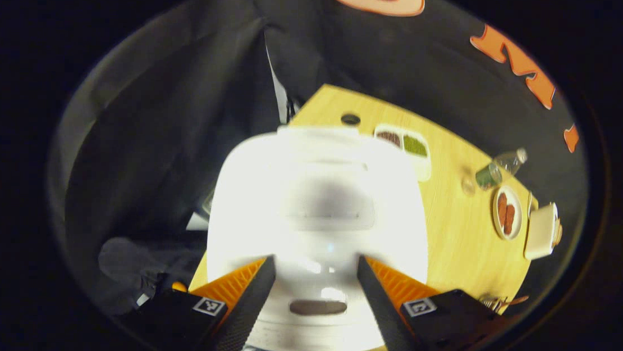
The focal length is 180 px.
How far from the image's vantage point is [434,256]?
11.44 inches

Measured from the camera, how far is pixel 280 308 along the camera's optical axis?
134mm

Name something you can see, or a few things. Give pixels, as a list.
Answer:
- rice cooker [316, 207]

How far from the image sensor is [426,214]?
34.1cm

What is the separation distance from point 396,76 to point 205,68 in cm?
65.4

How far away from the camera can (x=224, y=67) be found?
51.1 centimetres

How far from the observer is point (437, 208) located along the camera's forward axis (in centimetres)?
34.6

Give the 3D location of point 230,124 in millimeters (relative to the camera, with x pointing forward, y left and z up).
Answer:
(754, 380, 278)

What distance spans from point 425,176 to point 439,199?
7.5 centimetres

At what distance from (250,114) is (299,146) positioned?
76.4cm

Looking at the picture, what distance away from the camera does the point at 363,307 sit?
129 millimetres

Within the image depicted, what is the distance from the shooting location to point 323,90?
1.889 feet

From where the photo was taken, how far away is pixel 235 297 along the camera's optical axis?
0.252 ft

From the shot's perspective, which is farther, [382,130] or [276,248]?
[382,130]

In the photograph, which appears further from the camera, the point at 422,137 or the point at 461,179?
the point at 422,137

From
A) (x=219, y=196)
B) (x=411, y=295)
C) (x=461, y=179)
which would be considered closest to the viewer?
(x=411, y=295)

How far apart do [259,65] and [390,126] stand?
2.225 feet

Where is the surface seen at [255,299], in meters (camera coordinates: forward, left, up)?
(0.092, 0.040, -0.097)
